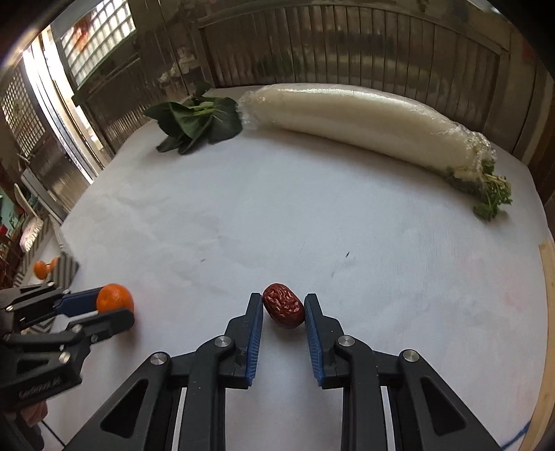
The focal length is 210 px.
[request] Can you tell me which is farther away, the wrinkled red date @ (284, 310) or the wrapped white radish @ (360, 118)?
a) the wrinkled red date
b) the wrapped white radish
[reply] b
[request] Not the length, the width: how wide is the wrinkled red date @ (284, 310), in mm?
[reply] 18 millimeters
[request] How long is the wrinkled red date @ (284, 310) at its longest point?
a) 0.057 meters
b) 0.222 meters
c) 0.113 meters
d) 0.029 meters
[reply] d
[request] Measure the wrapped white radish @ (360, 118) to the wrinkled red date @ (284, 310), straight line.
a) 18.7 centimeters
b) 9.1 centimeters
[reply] a
